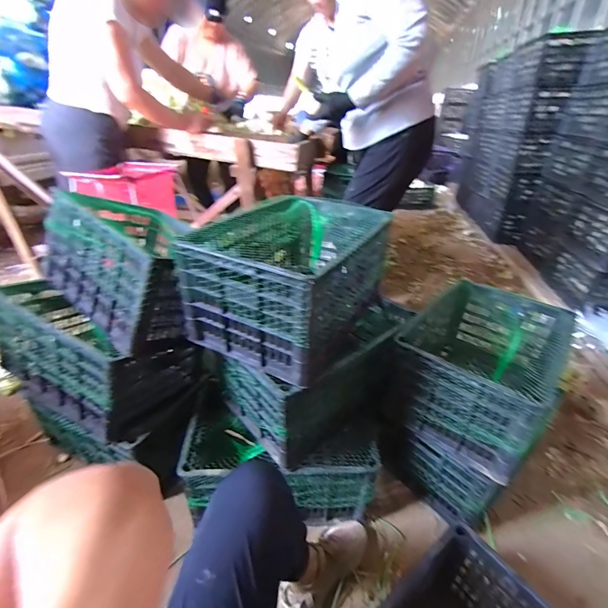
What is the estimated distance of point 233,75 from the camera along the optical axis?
244.0cm

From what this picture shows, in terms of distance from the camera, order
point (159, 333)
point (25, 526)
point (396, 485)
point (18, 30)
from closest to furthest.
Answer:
point (25, 526)
point (159, 333)
point (396, 485)
point (18, 30)

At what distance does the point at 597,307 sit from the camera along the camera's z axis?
1.511 metres

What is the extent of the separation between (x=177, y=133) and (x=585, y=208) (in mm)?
2028

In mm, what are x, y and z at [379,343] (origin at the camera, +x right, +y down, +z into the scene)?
(169, 88, 733)

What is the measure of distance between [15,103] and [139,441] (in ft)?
7.553

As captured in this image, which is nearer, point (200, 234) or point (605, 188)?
point (200, 234)

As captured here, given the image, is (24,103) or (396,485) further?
(24,103)

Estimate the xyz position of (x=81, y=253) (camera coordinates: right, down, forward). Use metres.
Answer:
(-0.541, -0.123, 0.813)

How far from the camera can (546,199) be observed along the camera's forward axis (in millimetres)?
2225

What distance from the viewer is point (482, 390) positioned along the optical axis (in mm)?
626

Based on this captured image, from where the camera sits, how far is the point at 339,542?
70.9 centimetres

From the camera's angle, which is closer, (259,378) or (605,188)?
(259,378)

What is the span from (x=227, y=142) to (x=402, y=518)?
63.27 inches

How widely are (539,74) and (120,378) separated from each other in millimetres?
2829

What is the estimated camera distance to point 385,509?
2.858 ft

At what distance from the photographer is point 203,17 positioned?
213.4 cm

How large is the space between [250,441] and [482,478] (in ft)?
1.841

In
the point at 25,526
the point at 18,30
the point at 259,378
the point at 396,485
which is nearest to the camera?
the point at 25,526

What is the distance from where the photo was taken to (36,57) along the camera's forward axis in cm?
194.5

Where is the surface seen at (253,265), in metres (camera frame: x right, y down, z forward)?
(-0.080, -0.062, 0.528)

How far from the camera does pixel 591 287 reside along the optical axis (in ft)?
5.187

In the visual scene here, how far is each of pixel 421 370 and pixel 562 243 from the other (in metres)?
1.739
